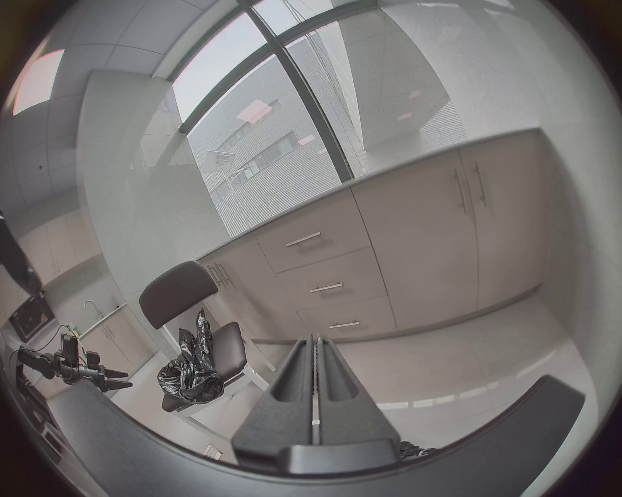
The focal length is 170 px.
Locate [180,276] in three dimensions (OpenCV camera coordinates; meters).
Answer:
(-0.599, 0.130, 0.645)

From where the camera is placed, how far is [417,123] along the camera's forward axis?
691 millimetres

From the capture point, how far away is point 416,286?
1.857ft

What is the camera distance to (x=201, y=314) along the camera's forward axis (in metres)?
0.605

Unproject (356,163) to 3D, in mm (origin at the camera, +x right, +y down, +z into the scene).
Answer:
(262, -485, 884)

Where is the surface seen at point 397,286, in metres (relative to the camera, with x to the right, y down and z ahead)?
(0.333, 0.146, 0.590)

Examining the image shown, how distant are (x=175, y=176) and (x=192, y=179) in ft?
0.523

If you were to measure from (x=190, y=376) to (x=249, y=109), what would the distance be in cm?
150.7

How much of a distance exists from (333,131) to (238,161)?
2.411 ft

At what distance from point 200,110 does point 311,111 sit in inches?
42.98

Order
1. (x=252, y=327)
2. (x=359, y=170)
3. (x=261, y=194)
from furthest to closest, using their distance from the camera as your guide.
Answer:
(x=261, y=194) → (x=252, y=327) → (x=359, y=170)

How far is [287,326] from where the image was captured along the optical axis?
2.920 feet

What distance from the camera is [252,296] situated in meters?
0.880

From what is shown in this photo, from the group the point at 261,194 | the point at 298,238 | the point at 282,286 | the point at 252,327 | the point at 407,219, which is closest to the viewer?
the point at 407,219

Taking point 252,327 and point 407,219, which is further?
point 252,327

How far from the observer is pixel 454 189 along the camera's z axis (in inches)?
15.92

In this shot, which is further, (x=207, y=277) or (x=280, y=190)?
(x=280, y=190)

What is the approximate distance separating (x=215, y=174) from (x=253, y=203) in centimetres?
48.3

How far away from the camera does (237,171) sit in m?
1.160

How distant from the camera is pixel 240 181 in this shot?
1.184 metres

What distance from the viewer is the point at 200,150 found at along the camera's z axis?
1210 mm

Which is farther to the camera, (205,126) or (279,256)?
(205,126)

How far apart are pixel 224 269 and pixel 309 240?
55.1cm
